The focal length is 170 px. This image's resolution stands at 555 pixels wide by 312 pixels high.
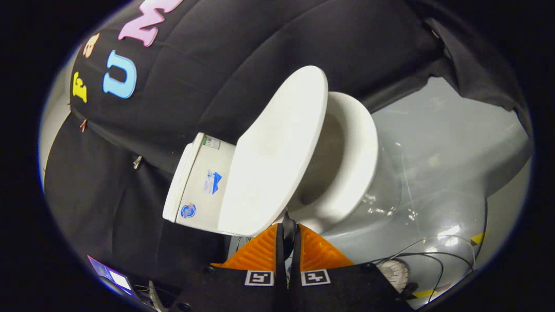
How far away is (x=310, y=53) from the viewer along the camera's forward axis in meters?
0.46

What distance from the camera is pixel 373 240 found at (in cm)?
41.6

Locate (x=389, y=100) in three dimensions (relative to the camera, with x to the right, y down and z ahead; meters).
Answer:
(0.455, -0.267, 0.551)

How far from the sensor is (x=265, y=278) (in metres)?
0.06

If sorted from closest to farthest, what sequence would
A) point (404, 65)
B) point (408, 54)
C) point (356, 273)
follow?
1. point (356, 273)
2. point (408, 54)
3. point (404, 65)

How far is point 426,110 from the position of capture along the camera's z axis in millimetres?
395

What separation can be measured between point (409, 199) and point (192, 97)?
0.91 meters

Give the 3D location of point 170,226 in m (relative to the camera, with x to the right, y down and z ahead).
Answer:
(-0.772, 0.568, 0.928)

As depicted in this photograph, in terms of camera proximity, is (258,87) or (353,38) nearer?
(353,38)

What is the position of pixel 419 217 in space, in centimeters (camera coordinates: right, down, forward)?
(40.1, 20.2, 32.5)

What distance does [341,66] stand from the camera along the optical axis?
491 millimetres

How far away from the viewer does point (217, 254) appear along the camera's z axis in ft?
3.42

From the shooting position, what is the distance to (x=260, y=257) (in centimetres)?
8.7

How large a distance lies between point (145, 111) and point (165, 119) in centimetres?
14.5

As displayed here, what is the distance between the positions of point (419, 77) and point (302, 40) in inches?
19.87

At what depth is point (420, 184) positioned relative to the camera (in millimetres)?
363

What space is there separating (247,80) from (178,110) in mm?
391

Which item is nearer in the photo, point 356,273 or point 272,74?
point 356,273

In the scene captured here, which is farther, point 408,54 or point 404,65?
point 404,65

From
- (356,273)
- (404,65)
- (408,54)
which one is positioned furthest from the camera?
(404,65)

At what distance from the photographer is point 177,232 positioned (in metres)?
0.94

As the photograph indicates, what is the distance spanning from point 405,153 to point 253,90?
1.977 feet

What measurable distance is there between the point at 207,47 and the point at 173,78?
0.22 meters
